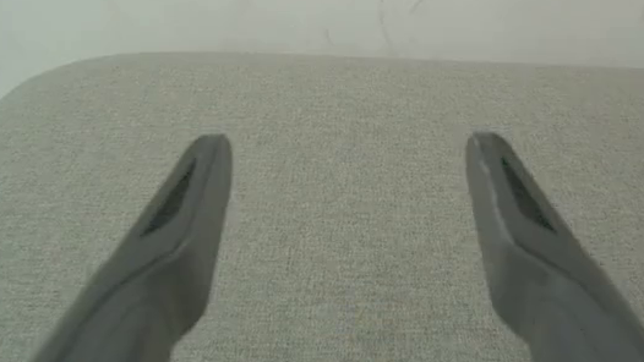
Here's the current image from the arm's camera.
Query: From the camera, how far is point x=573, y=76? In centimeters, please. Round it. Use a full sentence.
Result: The distance from the camera to point x=573, y=76 comes out to 43 centimetres.
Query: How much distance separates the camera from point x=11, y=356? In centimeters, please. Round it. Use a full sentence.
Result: In this image, the depth of point x=11, y=356 is roughly 27 centimetres.
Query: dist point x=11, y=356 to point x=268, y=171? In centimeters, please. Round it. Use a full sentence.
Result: The real-world distance between point x=11, y=356 and point x=268, y=171 is approximately 14 centimetres.
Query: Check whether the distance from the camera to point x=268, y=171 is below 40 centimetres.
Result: yes
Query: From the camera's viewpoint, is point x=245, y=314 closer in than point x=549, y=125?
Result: yes
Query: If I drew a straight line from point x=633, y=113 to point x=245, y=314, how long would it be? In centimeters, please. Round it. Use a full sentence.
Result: Measured point to point, point x=633, y=113 and point x=245, y=314 are 27 centimetres apart.
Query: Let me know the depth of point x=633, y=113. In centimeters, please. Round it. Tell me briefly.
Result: The camera is separated from point x=633, y=113 by 38 centimetres.
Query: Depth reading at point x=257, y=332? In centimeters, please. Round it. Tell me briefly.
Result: The z-distance from the camera to point x=257, y=332 is 26 centimetres.
